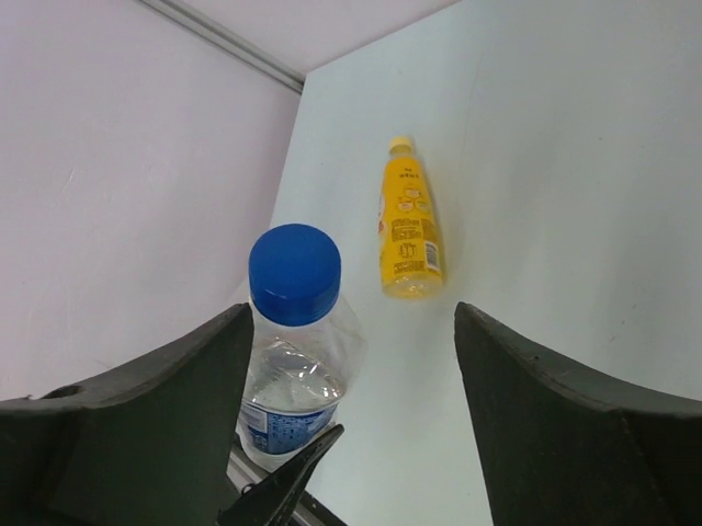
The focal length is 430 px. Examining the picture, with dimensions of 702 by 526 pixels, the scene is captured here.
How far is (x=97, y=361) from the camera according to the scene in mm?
708

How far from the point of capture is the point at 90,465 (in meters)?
0.061

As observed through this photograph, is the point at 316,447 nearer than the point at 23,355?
Yes

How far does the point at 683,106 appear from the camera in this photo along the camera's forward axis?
1.154ft

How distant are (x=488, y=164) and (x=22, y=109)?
662 millimetres

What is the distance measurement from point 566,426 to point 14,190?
0.780 m

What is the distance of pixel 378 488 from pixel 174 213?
1.876ft

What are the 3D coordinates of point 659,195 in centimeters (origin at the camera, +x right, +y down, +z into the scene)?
(25.1, -5.8, 35.1)

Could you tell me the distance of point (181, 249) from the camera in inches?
30.90

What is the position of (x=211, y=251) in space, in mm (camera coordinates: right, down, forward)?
(-278, -27, 822)

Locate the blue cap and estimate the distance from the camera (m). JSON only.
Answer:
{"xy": [294, 273], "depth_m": 0.126}

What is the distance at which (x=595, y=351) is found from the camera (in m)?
0.361

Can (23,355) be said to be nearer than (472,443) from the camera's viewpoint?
No

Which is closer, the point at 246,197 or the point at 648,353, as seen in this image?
the point at 648,353

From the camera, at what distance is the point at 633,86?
38.5cm

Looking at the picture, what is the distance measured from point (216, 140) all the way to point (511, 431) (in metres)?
0.824

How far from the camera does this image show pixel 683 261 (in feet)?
1.078

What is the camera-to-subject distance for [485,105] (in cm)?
50.6
